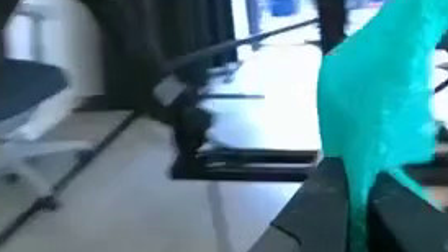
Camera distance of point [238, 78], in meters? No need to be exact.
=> Roughly 3.44 meters from the viewpoint.
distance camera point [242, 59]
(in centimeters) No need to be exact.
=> Maybe 356 centimeters.
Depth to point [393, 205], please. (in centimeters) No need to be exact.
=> About 8 centimeters.
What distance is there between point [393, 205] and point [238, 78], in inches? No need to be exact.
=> ~133 inches
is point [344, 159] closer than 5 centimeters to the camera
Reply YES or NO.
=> NO
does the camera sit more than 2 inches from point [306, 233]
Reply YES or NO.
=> YES
